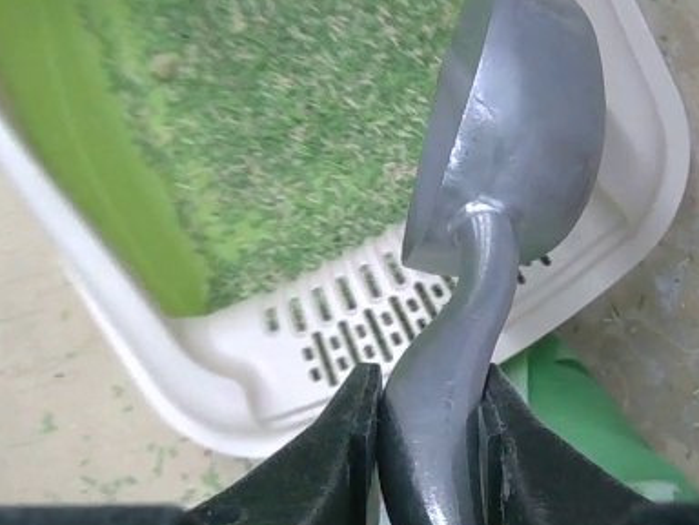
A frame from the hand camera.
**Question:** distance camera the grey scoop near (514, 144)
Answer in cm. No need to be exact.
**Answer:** 16 cm

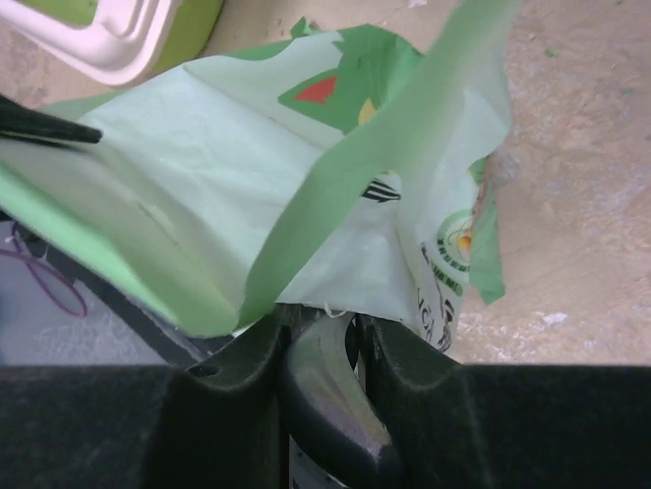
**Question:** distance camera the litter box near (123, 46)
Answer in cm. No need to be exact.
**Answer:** 31 cm

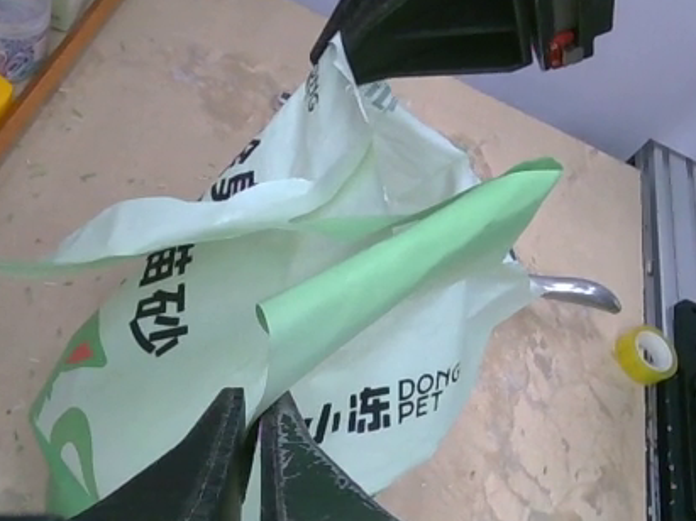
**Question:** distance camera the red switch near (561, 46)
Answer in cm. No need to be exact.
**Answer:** 22 cm

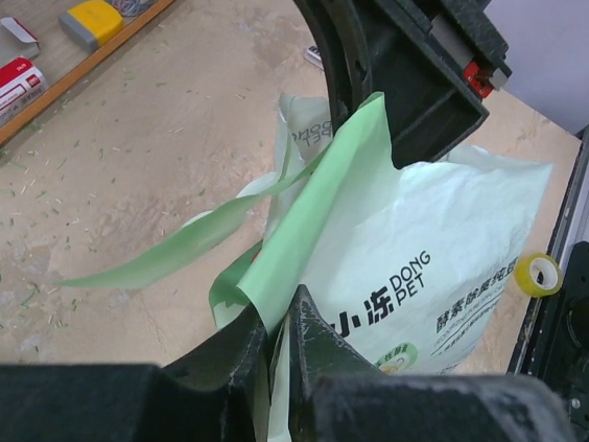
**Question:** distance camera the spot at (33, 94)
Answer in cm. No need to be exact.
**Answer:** 39 cm

